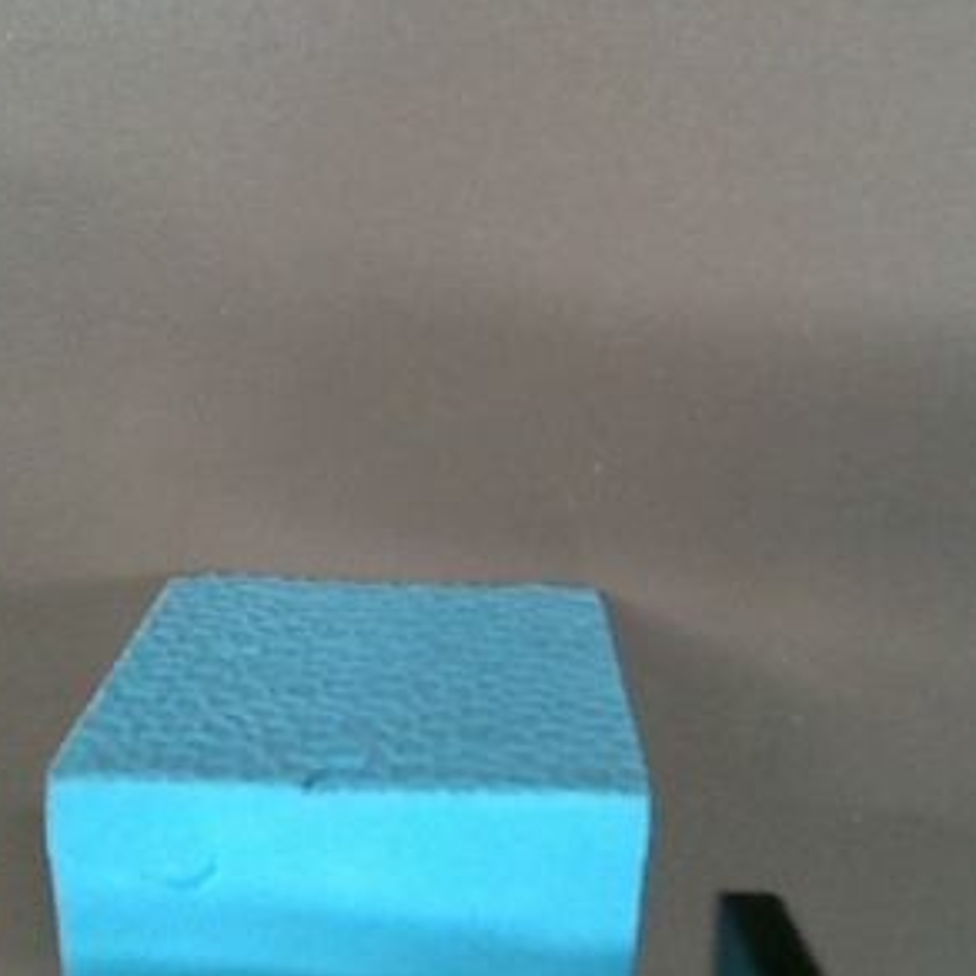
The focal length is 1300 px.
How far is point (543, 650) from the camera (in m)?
0.158
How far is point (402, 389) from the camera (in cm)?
17.2
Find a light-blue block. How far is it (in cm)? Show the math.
Location: (349, 807)
Endpoints: (58, 914), (636, 914)
Span in the image = 636 − 58 = 578 px
Physical span ≈ 5.6 cm
Distance from the camera = focal length × physical span / span in the image = 1300 × 5.6 / 578 = 12.6 cm
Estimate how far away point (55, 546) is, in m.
0.178
